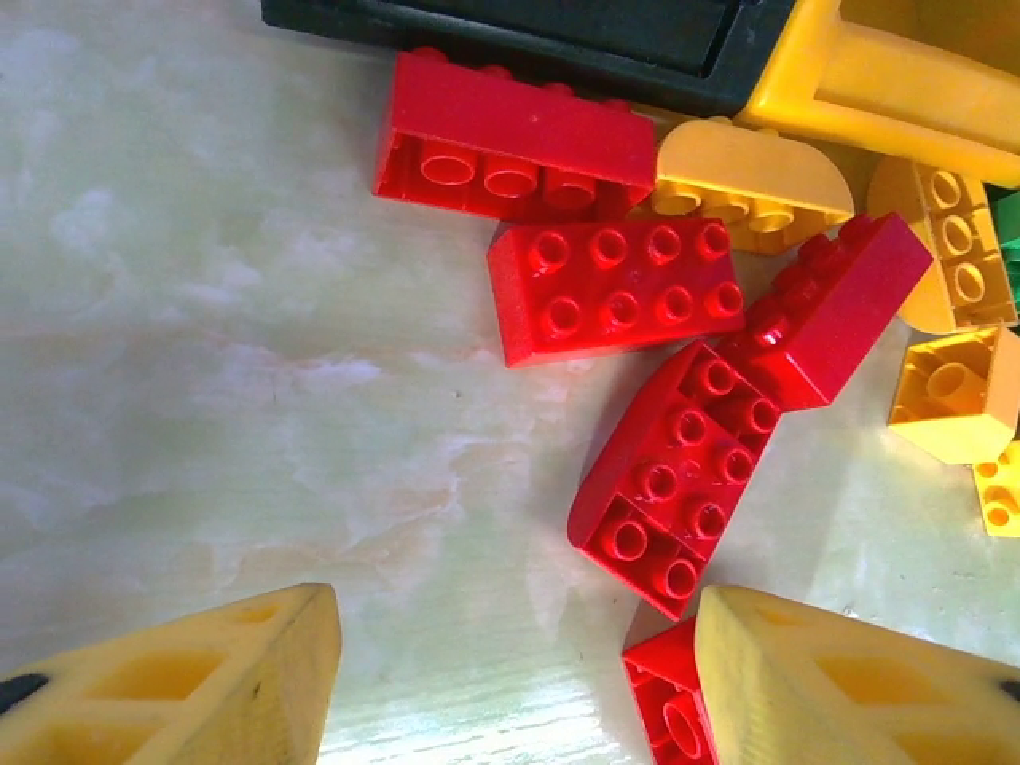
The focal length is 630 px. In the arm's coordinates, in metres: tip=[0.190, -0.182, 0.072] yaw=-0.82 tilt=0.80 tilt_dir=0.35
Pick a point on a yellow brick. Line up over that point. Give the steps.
Yellow brick: pixel (958, 394)
Going straight down, the gripper lands at: (426, 555)
Error right in the image: about 0.159 m
Error up in the image: about 0.047 m
Image right, in the arm's axes = (cos(yaw), sin(yaw)) = (cos(-0.82), sin(-0.82)) = (0.682, -0.731)
Image up, in the arm's axes = (-sin(yaw), cos(yaw)) = (0.731, 0.682)
Move = error right * image right + error up * image up = 0.159 * (0.682, -0.731) + 0.047 * (0.731, 0.682) = (0.143, -0.084) m
Target = tip + move = (0.190, -0.182) + (0.143, -0.084) = (0.333, -0.266) m
Distance to move = sqrt(0.143^2 + (-0.084)^2) = 0.166 m
Lined up before moving (within 0.02 m)? 0.166 >= 0.02, so no
